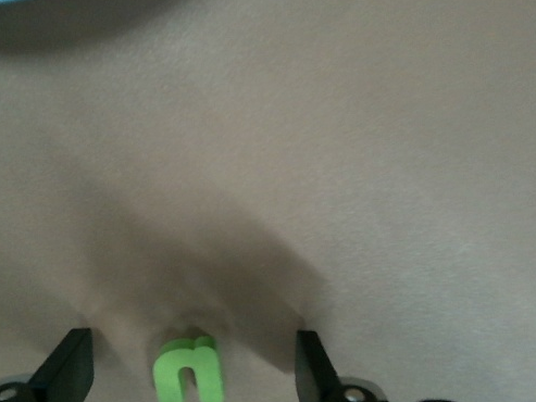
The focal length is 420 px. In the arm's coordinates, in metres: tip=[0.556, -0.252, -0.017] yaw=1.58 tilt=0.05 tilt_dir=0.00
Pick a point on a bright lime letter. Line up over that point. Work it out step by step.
Bright lime letter: at (208, 373)
Spot straight below the gripper: (193, 360)
Offset right in the image ≈ 0.006 m
Offset up in the image ≈ 0.005 m (as if seen from straight overhead; perspective puts the point's pixel below the landing spot)
Image right, in the arm's axes = (cos(yaw), sin(yaw)) = (cos(1.58), sin(1.58)) = (-0.009, 1.000)
Image up, in the arm's axes = (-sin(yaw), cos(yaw)) = (-1.000, -0.009)
Move = offset right * image right + offset up * image up = 0.006 * (-0.009, 1.000) + 0.005 * (-1.000, -0.009) = (-0.005, 0.006) m
Goal = tip + move = (0.556, -0.252) + (-0.005, 0.006) = (0.551, -0.246) m
Distance to move = sqrt((-0.005)^2 + 0.006^2) = 0.008 m
Lined up before moving (within 0.02 m)? 0.008 < 0.02, so yes
